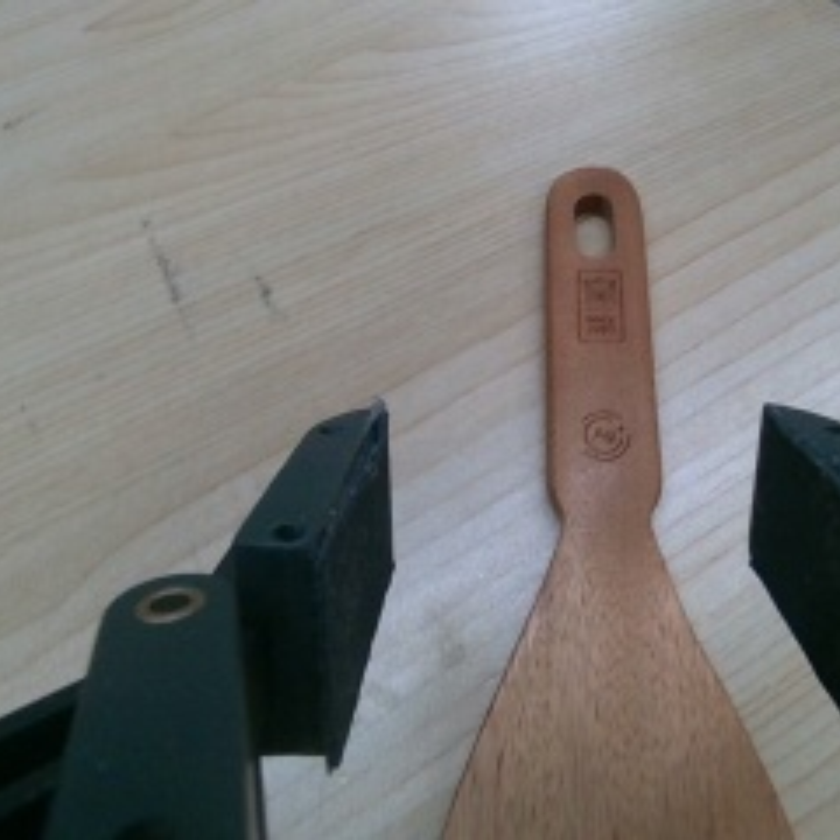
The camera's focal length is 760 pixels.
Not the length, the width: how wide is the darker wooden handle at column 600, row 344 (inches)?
The darker wooden handle at column 600, row 344: about 0.9 in.
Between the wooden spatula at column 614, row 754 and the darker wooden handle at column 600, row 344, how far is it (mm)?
About 88 mm, straight-line.
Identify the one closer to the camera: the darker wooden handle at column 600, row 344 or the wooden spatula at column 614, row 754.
The closer one is the wooden spatula.
